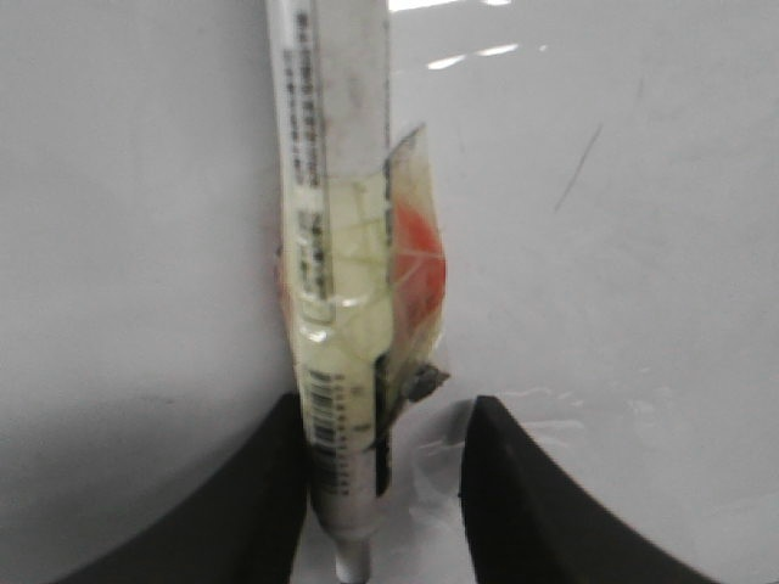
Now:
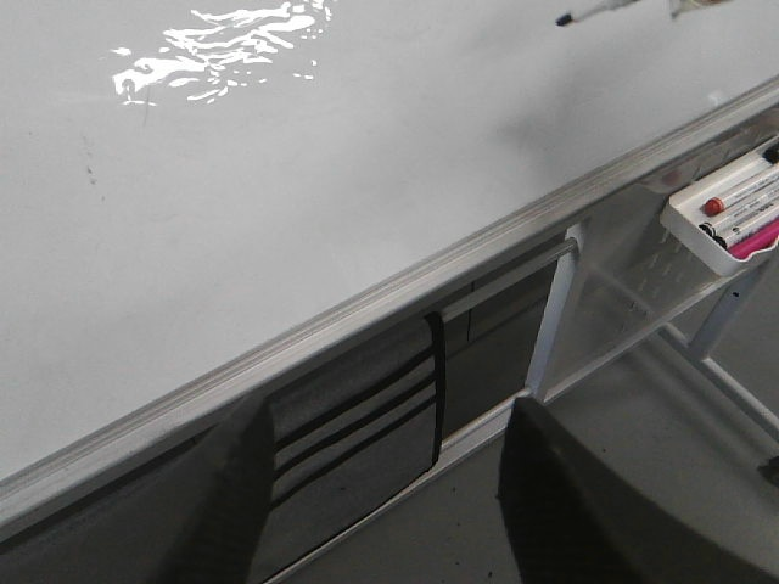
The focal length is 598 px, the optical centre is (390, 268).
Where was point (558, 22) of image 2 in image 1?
out of view
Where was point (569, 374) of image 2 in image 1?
out of view
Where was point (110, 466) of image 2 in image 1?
out of view
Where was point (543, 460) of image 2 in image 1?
on the gripper
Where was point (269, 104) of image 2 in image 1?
out of view
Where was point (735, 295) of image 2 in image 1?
out of view
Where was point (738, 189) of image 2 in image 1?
out of view
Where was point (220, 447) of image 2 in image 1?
on the gripper
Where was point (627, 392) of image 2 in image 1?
out of view
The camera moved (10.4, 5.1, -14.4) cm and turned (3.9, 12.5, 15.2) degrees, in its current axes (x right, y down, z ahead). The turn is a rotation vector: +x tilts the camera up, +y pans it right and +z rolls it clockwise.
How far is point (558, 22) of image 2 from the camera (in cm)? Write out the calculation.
Same point in image 1: out of view, so can't triangulate
Depth ≈ 33.3 cm
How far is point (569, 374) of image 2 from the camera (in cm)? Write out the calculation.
Same point in image 1: out of view, so can't triangulate
Depth ≈ 73.3 cm
